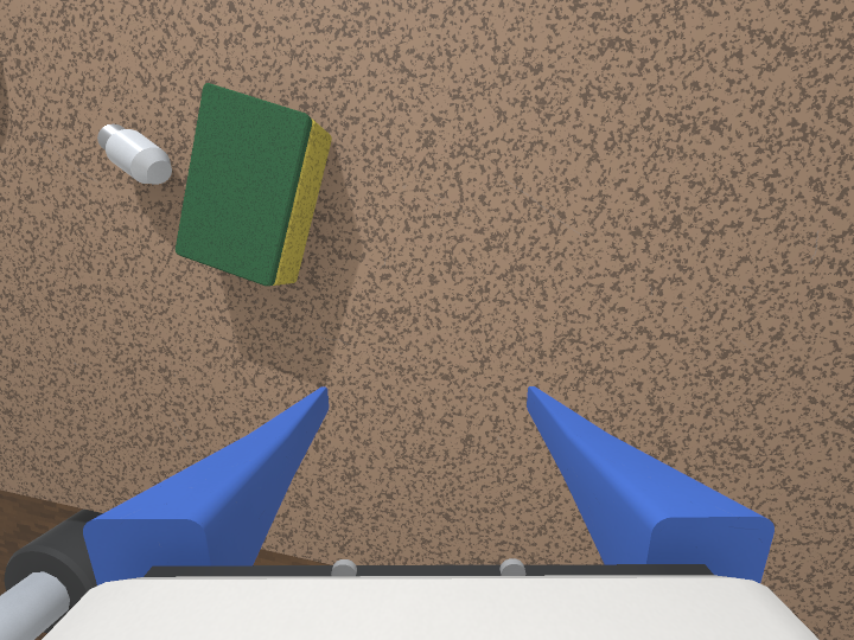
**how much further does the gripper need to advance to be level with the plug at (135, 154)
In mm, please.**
78 mm

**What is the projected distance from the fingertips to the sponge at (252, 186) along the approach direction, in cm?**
5.7 cm

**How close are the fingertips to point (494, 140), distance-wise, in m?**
0.157 m

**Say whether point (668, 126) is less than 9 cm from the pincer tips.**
No

